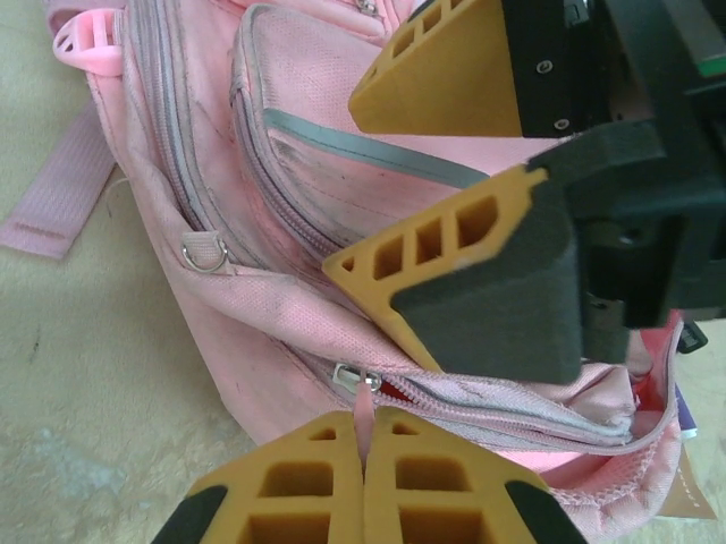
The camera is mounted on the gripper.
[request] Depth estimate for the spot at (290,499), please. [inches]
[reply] 2.4 in.
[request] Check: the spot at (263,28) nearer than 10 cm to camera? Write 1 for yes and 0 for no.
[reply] 0
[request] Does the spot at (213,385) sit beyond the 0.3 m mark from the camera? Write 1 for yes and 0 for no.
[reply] 0
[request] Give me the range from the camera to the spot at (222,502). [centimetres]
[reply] 6.0 cm.
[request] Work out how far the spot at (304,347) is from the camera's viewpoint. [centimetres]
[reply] 12.0 cm.
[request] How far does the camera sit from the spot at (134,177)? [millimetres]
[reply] 146 mm.
